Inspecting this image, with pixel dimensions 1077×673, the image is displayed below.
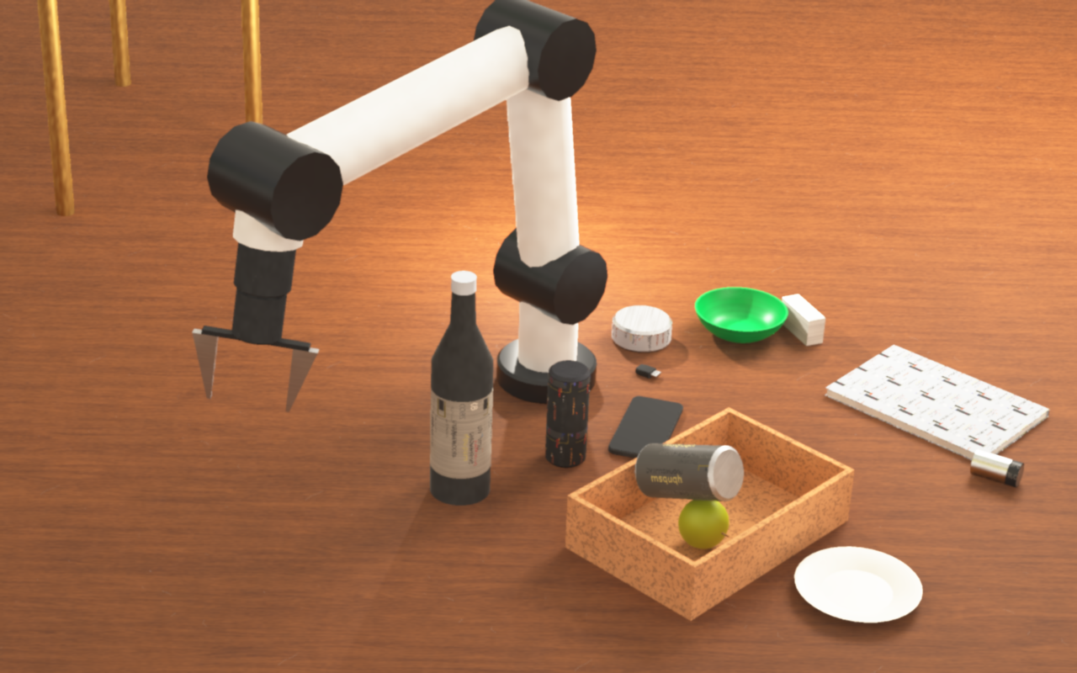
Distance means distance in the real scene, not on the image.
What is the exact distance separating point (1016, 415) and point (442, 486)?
31.47 inches

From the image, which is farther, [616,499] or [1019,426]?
[1019,426]

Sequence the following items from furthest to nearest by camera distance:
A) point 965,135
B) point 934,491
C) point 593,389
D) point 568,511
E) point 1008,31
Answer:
point 1008,31 > point 965,135 > point 593,389 > point 934,491 > point 568,511

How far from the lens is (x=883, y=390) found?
2.789 m

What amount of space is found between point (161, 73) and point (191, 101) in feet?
0.480

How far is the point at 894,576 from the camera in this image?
2.413 m

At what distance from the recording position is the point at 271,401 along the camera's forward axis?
2733 mm

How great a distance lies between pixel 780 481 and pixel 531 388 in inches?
14.63

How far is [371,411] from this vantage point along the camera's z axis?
2719 millimetres

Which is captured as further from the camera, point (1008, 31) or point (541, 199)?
point (1008, 31)

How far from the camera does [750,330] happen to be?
2.945 m

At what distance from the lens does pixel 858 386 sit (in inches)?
110.12

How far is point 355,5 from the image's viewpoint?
13.395 feet

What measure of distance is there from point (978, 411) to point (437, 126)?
865 mm

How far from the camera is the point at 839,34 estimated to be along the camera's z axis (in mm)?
4030

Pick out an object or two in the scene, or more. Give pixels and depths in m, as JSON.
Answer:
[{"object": "book", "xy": [936, 403], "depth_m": 2.765}, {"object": "can", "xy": [689, 472], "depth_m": 2.407}]

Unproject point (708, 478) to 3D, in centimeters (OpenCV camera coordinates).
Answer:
(20.0, 16.6, 238.8)

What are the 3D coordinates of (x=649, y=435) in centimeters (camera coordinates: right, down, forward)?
(14.7, 13.0, 267.6)
